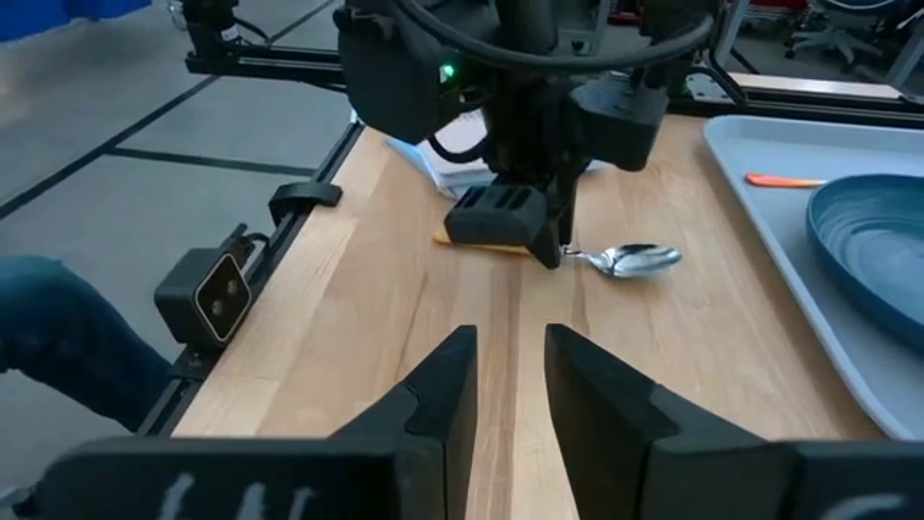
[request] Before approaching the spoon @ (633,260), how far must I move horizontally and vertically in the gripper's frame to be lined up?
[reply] The gripper should go 11.4cm right and 6.4cm down.
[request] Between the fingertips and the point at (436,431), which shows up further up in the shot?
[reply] The fingertips are further up in the shot.
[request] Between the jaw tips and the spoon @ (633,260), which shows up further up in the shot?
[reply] The spoon @ (633,260) is further up in the shot.
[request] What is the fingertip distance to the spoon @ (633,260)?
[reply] Around 26.4cm, I'd say.
